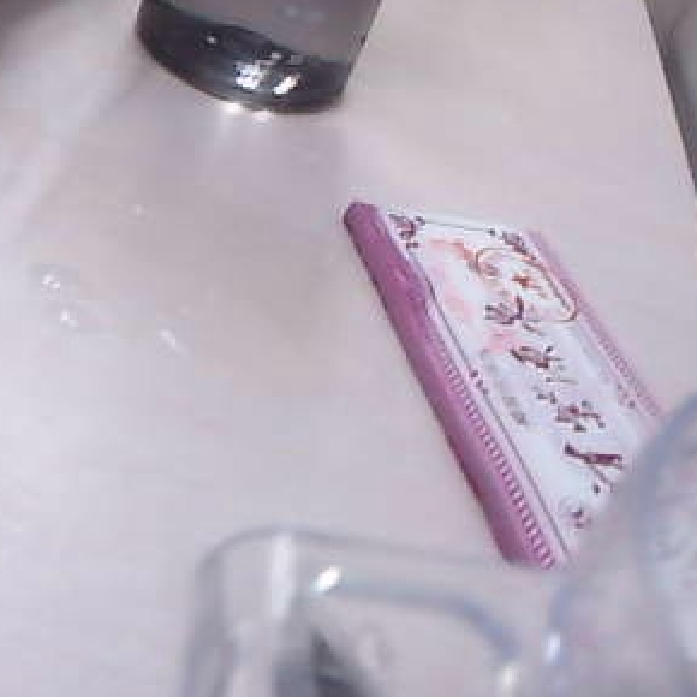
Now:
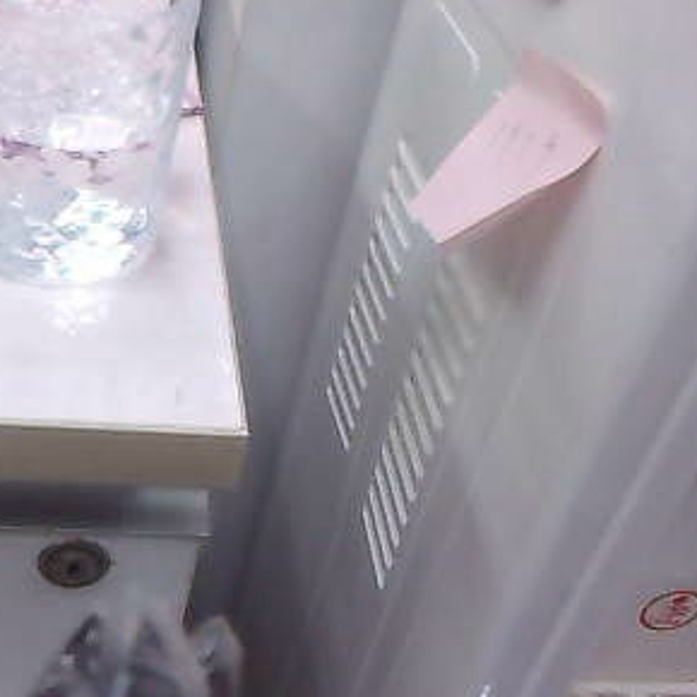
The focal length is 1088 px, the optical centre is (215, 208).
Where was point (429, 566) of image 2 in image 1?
out of view
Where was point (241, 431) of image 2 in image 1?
out of view
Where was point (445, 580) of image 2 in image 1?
out of view
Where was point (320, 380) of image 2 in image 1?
out of view
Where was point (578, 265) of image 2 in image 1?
out of view
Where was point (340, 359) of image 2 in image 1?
out of view
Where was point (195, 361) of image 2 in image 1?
out of view
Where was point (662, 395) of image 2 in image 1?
out of view
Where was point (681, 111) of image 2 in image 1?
out of view
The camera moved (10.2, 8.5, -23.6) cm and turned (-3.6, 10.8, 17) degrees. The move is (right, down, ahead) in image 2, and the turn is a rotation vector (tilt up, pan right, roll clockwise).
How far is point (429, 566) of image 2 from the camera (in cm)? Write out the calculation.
In image 1: out of view, so can't triangulate
Depth ~ 46.2 cm
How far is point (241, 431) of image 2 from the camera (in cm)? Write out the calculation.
In image 1: out of view, so can't triangulate
Depth ~ 32.1 cm
